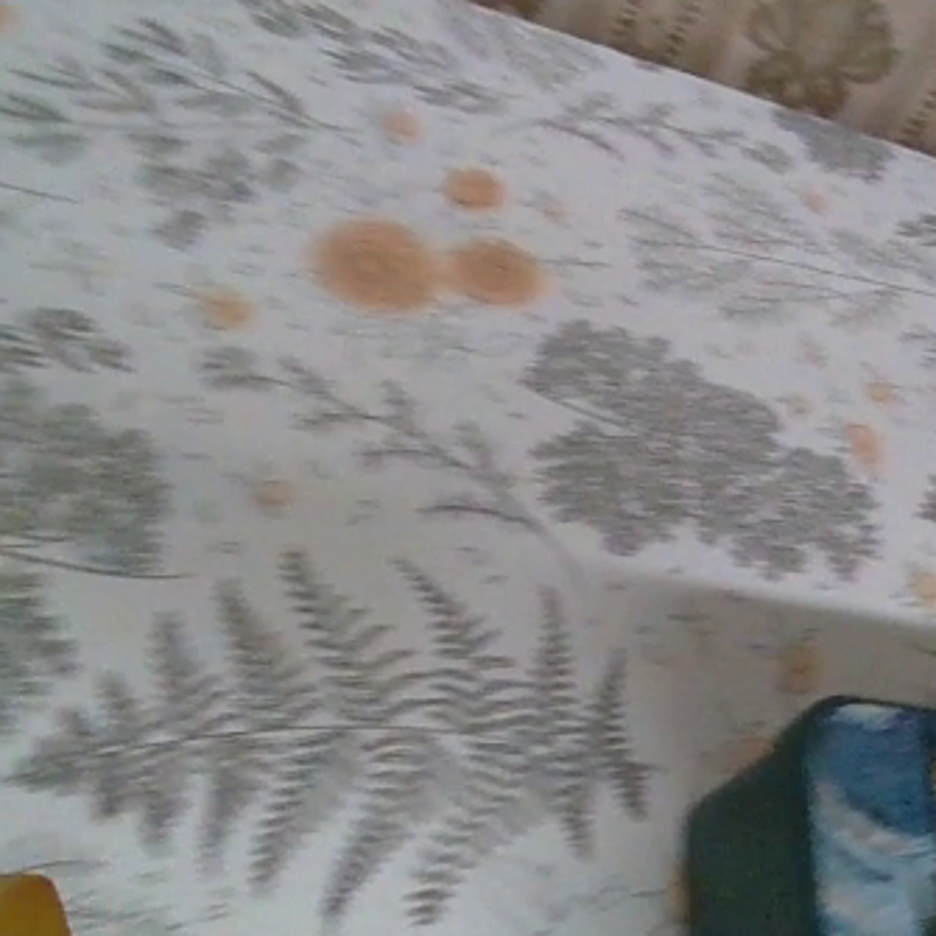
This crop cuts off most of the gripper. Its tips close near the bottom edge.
the blue starry-night box at (926, 889) side relative to gripper (left/right)	right
